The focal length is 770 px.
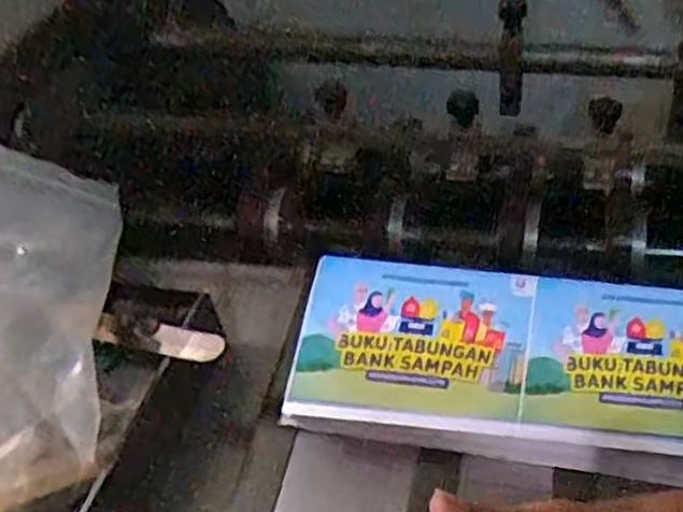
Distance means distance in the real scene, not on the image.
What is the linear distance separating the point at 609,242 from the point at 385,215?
195 mm

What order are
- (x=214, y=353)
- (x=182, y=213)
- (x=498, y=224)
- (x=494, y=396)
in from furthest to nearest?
1. (x=182, y=213)
2. (x=498, y=224)
3. (x=214, y=353)
4. (x=494, y=396)

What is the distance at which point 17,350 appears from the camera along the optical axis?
503 millimetres

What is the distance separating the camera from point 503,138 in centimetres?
60.9

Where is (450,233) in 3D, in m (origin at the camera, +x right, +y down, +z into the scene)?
(0.099, -0.017, 0.673)

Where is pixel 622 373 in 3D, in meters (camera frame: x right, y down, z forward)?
(0.181, 0.075, 0.463)

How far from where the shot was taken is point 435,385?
1.614 ft

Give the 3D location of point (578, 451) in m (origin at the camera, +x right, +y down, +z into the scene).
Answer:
(0.152, 0.125, 0.461)

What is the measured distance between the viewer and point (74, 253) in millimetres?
569

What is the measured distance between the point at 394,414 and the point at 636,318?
17.2 centimetres

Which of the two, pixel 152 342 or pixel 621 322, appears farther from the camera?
pixel 152 342

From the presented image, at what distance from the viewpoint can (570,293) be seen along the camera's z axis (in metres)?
0.503

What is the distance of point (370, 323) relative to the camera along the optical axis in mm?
525

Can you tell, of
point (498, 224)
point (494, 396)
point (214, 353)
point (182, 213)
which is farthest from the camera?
point (182, 213)

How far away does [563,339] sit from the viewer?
486 millimetres

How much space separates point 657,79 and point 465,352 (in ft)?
1.067

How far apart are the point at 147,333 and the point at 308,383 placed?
12.3cm

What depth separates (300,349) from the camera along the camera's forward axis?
1.719 ft

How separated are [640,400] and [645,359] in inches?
1.14

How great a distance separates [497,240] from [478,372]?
7.99 inches

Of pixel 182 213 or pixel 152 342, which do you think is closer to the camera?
pixel 152 342

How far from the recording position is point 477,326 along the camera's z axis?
0.507 meters

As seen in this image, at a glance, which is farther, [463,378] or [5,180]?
[5,180]
